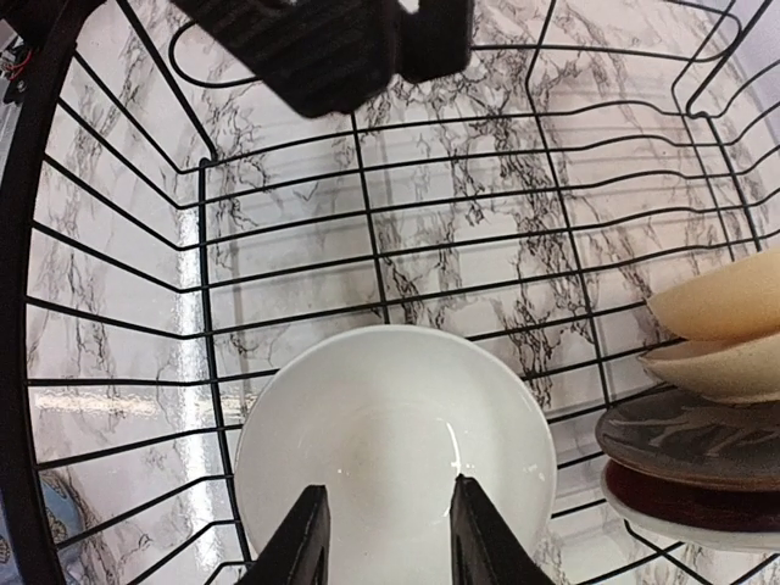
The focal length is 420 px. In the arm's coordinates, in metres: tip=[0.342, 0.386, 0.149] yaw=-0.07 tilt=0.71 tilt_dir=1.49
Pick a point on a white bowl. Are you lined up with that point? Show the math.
White bowl: at (385, 411)
Spot straight below the gripper: (383, 450)
Offset right in the image ≈ 0.001 m
Offset up in the image ≈ 0.018 m
Image right, in the arm's axes = (cos(yaw), sin(yaw)) = (cos(-0.07), sin(-0.07)) = (0.998, -0.070)
Image up, in the arm's axes = (-sin(yaw), cos(yaw)) = (0.070, 0.998)
Move = offset right × image right + offset up × image up = 0.001 × (0.998, -0.070) + 0.018 × (0.070, 0.998) = (0.002, 0.018) m
Target = tip + move = (0.342, 0.386) + (0.002, 0.018) = (0.344, 0.404) m
Length of the move = √(0.002² + 0.018²) = 0.018 m
Lined up (within 0.02 m)? 0.018 < 0.02, so yes
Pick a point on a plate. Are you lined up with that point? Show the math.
Plate: at (673, 435)
Spot straight below the gripper: (383, 450)
Offset right in the image ≈ 0.108 m
Offset up in the image ≈ 0.004 m
Image right, in the arm's axes = (cos(yaw), sin(yaw)) = (cos(-0.07), sin(-0.07)) = (0.998, -0.070)
Image up, in the arm's axes = (-sin(yaw), cos(yaw)) = (0.070, 0.998)
Move = offset right × image right + offset up × image up = 0.108 × (0.998, -0.070) + 0.004 × (0.070, 0.998) = (0.108, -0.004) m
Target = tip + move = (0.342, 0.386) + (0.108, -0.004) = (0.450, 0.382) m
Length of the move = √(0.108² + (-0.004)²) = 0.108 m
Lined up (within 0.02 m)? 0.108 ≥ 0.02, so no
